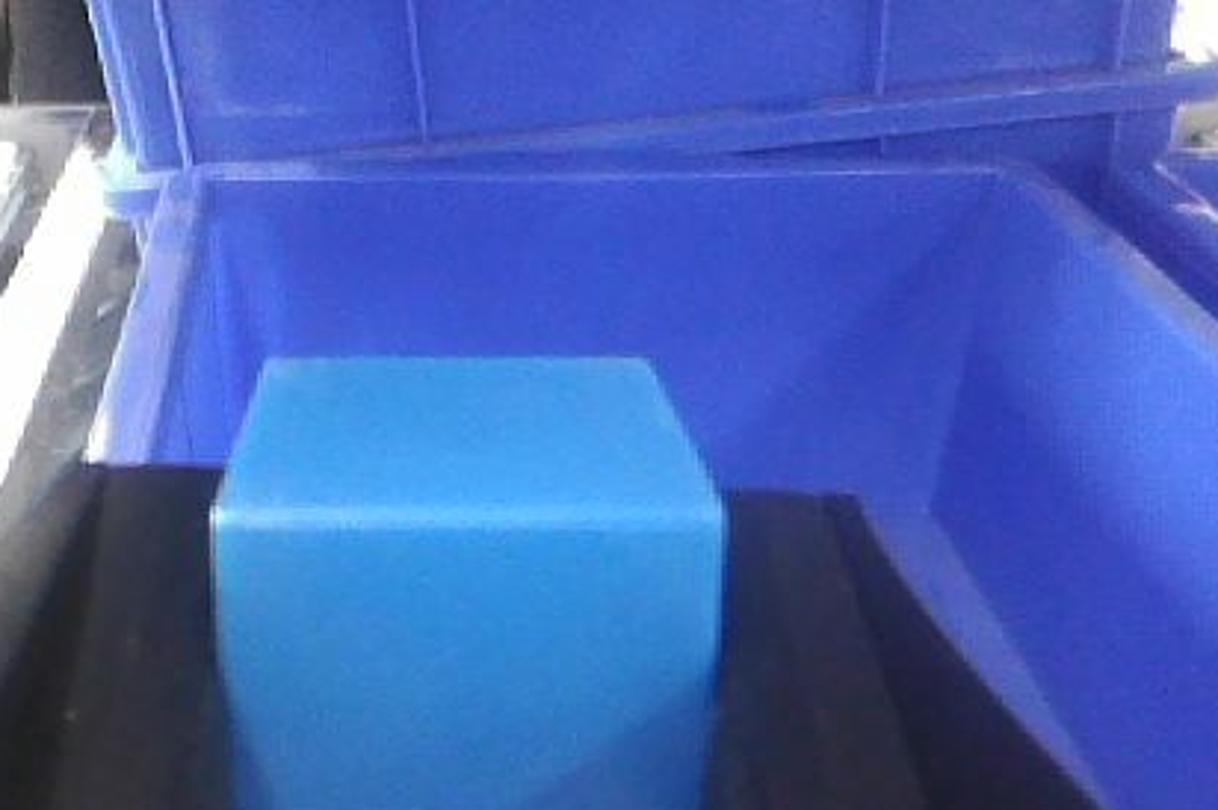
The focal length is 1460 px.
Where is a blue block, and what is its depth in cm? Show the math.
Position in the image: (468, 551)
Edges: (223, 653), (713, 653)
Size in pixels = 713 - 223 = 490 px
Real size: about 3.4 cm
Distance = focal length * real size / size in pixels = 1460 * 3.4 / 490 = 10.1 cm
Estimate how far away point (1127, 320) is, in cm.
46.8
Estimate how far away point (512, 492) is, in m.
0.101
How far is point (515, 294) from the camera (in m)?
0.572
